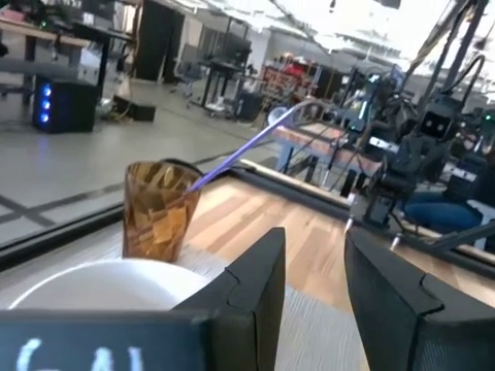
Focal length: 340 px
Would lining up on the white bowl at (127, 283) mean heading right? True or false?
false
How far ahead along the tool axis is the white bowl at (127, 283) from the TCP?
5.5 in
